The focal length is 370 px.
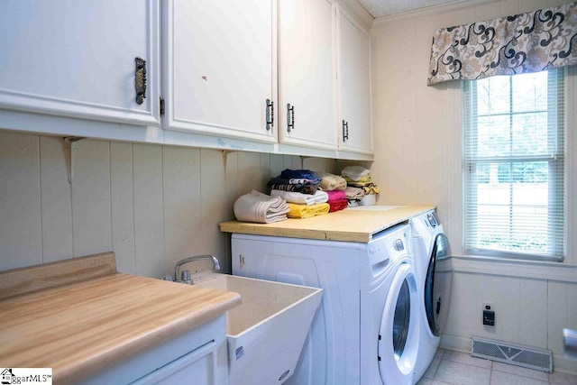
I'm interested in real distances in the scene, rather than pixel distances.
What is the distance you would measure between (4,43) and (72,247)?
0.67 meters

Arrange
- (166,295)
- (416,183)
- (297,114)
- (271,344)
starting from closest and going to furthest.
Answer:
1. (166,295)
2. (271,344)
3. (297,114)
4. (416,183)

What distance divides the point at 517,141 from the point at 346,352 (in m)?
1.89

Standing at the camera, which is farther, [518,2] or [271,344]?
[518,2]

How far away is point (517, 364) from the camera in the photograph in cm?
234

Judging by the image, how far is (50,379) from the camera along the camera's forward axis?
0.59 m

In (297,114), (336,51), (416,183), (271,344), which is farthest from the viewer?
(416,183)

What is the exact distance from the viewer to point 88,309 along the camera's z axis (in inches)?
36.0

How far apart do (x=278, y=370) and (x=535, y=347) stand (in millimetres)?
2001

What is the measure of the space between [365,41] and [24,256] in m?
2.52

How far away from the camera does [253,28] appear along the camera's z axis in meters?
1.54

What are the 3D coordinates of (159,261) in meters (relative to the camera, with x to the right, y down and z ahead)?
(-0.54, 0.29, 1.51)

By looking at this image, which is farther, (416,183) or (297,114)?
(416,183)

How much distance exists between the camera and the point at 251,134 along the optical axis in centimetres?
153

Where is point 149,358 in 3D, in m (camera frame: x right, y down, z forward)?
(-0.29, 0.35, 0.77)

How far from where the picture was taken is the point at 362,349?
145 centimetres

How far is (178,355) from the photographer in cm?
84

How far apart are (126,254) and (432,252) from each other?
1669 mm

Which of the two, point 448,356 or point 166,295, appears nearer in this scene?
point 166,295

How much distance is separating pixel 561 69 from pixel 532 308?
1544 mm

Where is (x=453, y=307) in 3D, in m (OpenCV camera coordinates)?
(1.18, 0.83, 2.63)

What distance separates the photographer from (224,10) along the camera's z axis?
138 centimetres

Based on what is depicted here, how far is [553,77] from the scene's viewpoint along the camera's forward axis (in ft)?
7.65
